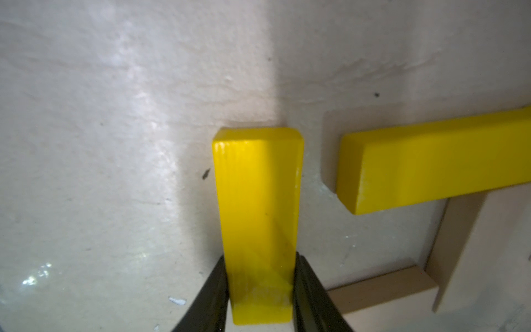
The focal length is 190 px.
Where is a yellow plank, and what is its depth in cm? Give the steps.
Position in the image: (262, 203)
Opposite edges: (221, 227), (297, 225)
Span in the image = sqrt((297 - 221)^2 + (227 - 225)^2) = 76 px
True span: about 3.0 cm
Depth = focal length * true span / span in the image = 190 * 3.0 / 76 = 7.5 cm
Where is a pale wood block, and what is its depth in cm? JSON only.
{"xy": [388, 300], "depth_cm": 10.8}
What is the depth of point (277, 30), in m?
0.061
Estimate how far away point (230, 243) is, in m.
0.074
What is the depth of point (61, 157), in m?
0.065
